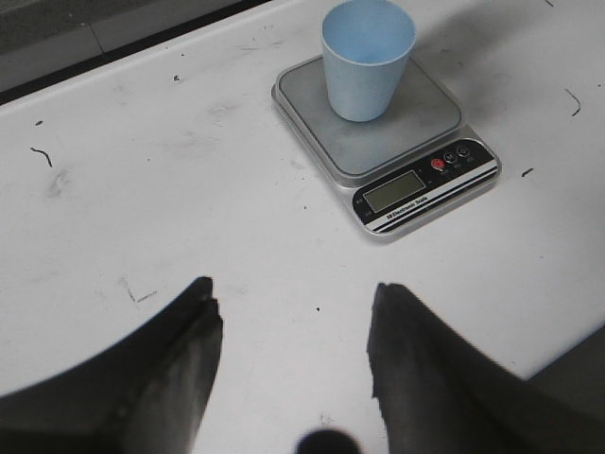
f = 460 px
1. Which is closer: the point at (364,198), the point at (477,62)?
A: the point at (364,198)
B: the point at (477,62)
A
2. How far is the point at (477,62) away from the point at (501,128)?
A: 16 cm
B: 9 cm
B
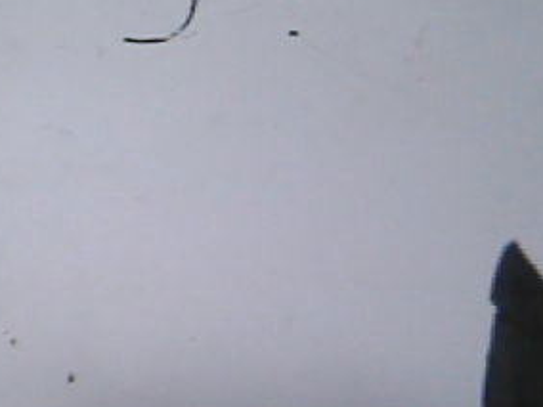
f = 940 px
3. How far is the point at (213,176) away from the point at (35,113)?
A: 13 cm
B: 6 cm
B
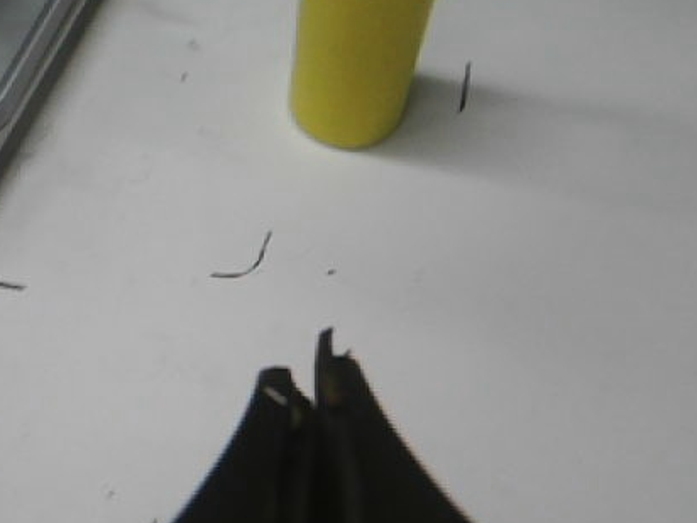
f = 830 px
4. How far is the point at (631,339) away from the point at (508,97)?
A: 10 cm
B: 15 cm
B
